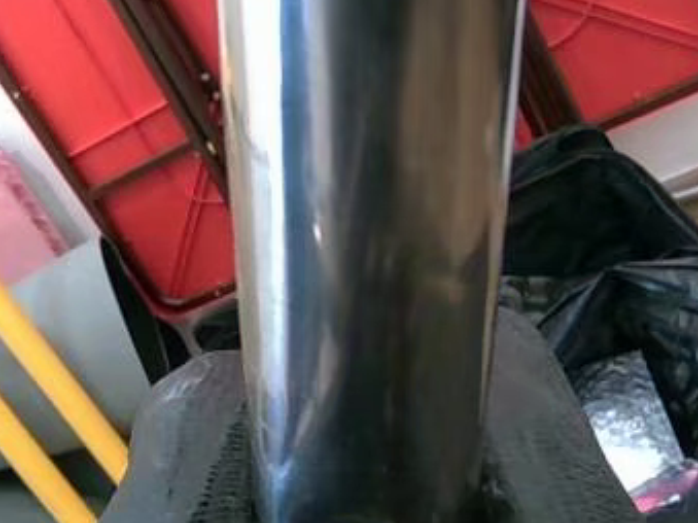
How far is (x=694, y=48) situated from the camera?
103.6 cm

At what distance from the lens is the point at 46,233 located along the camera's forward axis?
121.1cm

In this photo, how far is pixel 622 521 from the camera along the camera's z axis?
6.6 centimetres

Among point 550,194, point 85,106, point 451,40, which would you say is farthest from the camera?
point 85,106

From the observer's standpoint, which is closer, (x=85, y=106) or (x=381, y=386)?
(x=381, y=386)

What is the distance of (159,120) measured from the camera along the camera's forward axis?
1.11 m

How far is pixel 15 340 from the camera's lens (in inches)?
38.36

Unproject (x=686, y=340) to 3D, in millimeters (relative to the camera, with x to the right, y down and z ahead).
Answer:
(255, 59, 678)

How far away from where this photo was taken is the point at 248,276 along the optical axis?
0.198ft

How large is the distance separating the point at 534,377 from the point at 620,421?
2.292 ft

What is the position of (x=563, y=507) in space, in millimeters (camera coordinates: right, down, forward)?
(16, 18, 66)

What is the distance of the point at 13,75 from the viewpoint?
1085mm

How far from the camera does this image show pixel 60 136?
1.13m

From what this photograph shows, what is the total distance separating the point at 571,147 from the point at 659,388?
0.23 m

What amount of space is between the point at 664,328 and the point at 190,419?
661 millimetres

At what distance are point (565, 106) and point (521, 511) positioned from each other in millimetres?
982
